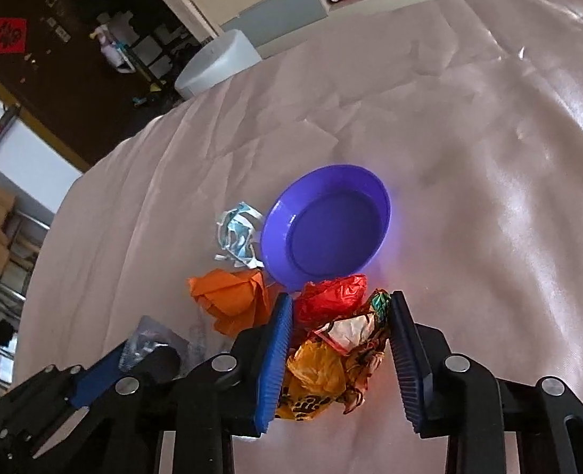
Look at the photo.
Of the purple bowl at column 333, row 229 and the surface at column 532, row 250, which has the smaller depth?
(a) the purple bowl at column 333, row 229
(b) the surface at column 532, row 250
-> b
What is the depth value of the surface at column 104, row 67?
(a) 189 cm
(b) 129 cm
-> a
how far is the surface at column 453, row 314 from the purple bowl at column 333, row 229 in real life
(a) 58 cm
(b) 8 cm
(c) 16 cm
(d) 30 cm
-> b
